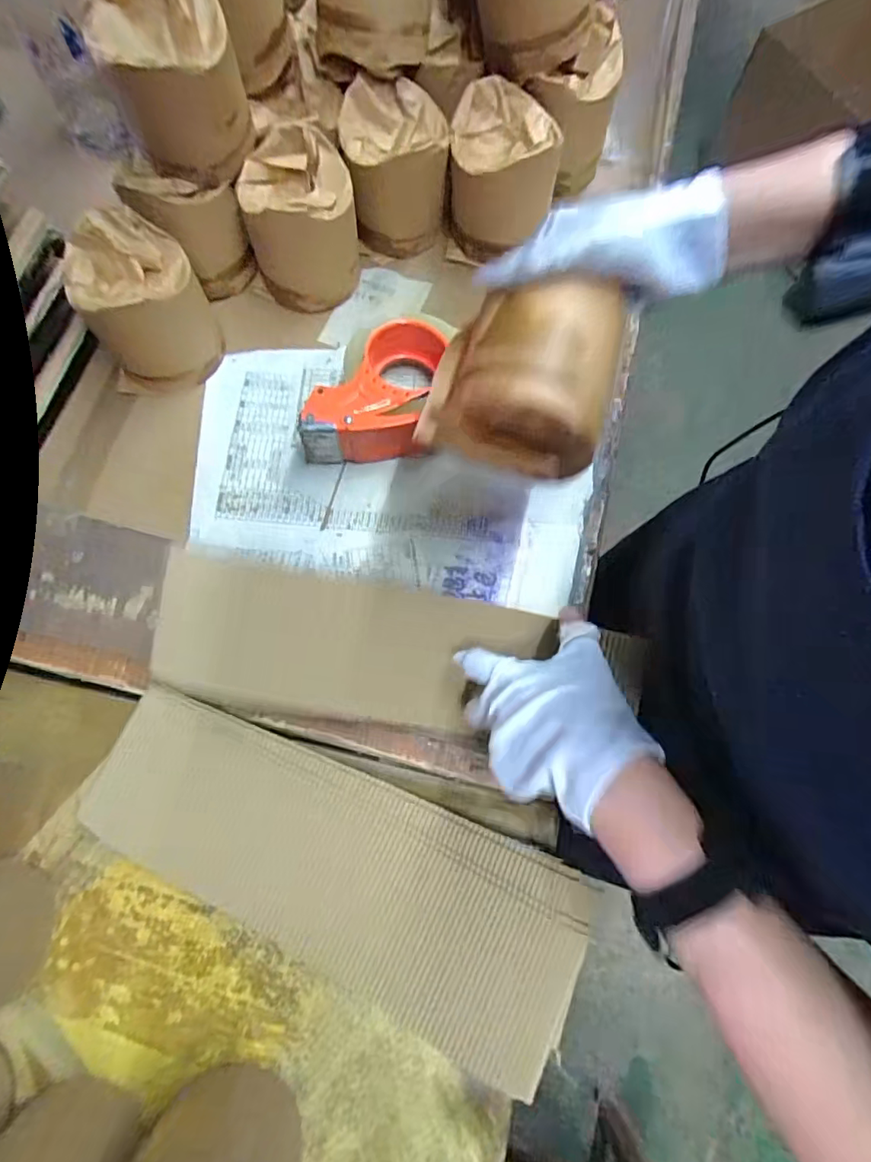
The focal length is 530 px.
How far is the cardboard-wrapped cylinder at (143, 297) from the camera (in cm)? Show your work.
Opposite edges: (82, 216), (201, 381)
Actual span ≈ 18.5 cm
Apparent span = √((201 - 82)² + (381 - 216)²) = 203 px
Depth = focal length × actual span / apparent span = 530 × 18.5 / 203 = 48.3 cm
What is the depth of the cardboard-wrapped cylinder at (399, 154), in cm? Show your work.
Opposite edges: (398, 78), (397, 258)
Actual span ≈ 18.2 cm
Apparent span = √((398 - 397)² + (258 - 78)²) = 180 px
Depth = focal length × actual span / apparent span = 530 × 18.2 / 180 = 53.6 cm
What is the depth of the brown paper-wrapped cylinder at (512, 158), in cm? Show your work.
Opposite edges: (487, 75), (484, 262)
Actual span ≈ 18.8 cm
Apparent span = √((487 - 484)² + (262 - 75)²) = 187 px
Depth = focal length × actual span / apparent span = 530 × 18.8 / 187 = 53.3 cm
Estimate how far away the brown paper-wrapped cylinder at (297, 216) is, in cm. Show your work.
Opposite edges: (277, 124), (330, 311)
Actual span ≈ 19.0 cm
Apparent span = √((330 - 277)² + (311 - 124)²) = 194 px
Depth = focal length × actual span / apparent span = 530 × 19.0 / 194 = 51.9 cm
